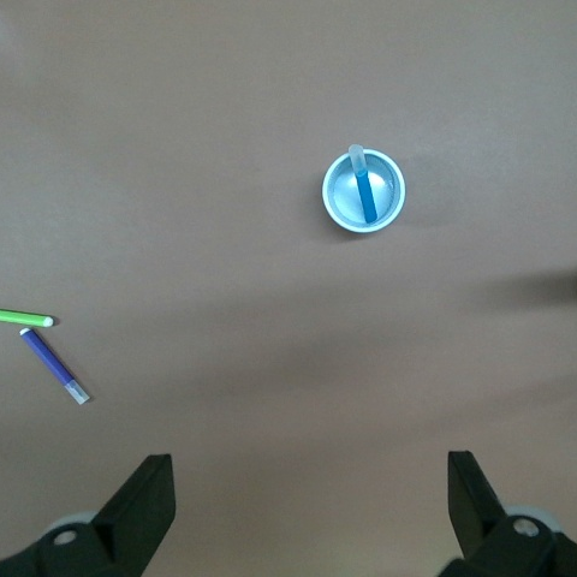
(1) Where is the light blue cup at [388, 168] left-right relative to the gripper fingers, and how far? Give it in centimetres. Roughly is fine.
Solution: 7 centimetres to the right, roughly.
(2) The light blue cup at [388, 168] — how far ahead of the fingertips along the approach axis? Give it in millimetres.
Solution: The light blue cup at [388, 168]: 387 millimetres.
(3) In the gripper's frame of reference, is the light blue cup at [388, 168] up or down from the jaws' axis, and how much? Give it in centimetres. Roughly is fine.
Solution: The gripper should go 15 centimetres up.
